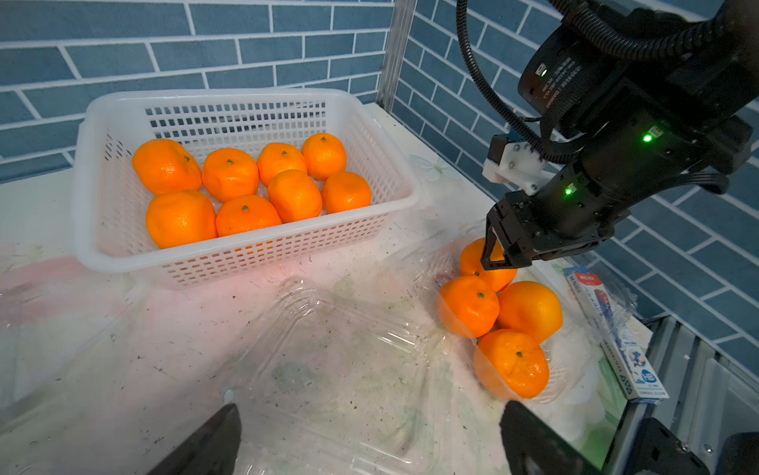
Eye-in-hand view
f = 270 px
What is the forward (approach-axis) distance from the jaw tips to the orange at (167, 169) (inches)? 10.8 inches
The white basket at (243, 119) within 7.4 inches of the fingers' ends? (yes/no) no
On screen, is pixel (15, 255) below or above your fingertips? above
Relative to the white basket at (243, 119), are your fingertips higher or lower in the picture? lower
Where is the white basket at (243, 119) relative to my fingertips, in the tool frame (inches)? 7.8 inches to the left / 2.9 inches up / 15.5 inches forward
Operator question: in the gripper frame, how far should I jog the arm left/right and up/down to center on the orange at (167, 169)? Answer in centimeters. 25.1 centimeters to the left / 2.7 centimeters up
